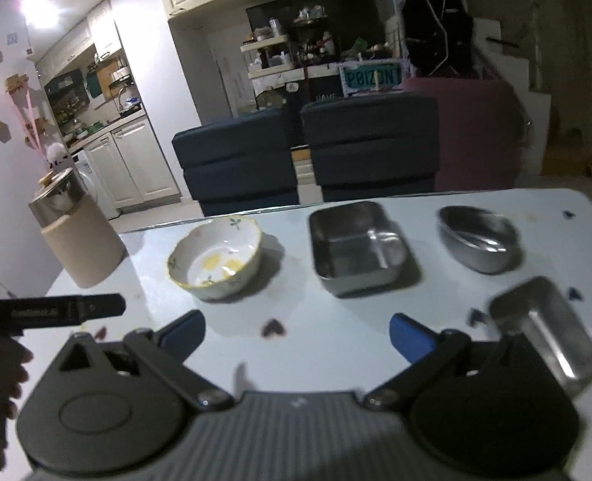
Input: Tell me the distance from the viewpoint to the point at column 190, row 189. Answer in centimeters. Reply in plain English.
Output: Close to 94 centimeters.
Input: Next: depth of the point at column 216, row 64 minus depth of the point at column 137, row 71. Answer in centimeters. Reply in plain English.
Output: Roughly 37 centimeters farther from the camera.
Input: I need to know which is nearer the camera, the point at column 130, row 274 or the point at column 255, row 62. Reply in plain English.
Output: The point at column 130, row 274 is closer to the camera.
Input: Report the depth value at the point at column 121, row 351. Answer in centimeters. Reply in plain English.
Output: Roughly 7 centimeters.
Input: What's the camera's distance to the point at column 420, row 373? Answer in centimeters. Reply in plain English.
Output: It's about 6 centimeters away.
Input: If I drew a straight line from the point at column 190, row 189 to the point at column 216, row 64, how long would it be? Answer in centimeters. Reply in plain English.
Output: My estimate is 166 centimeters.
